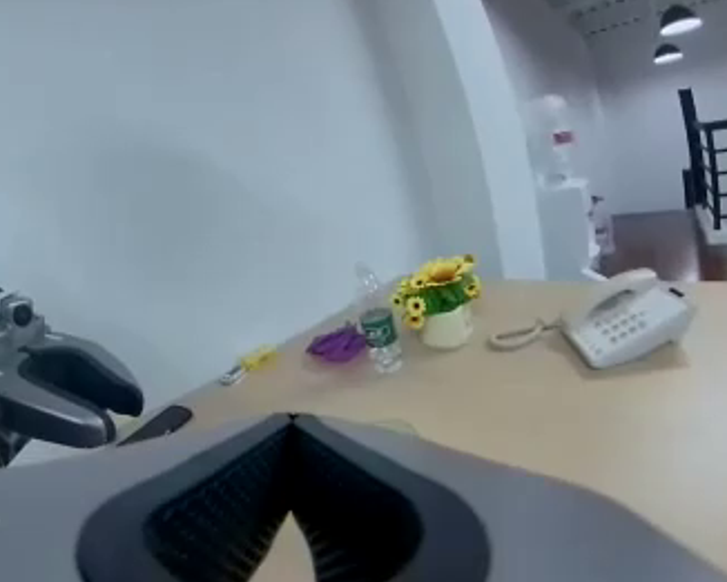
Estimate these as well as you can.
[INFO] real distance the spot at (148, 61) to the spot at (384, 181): 34 inches.
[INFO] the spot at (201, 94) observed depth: 28 inches.
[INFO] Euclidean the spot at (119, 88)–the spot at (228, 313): 25 inches.
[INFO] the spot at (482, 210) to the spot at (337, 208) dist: 23 inches.
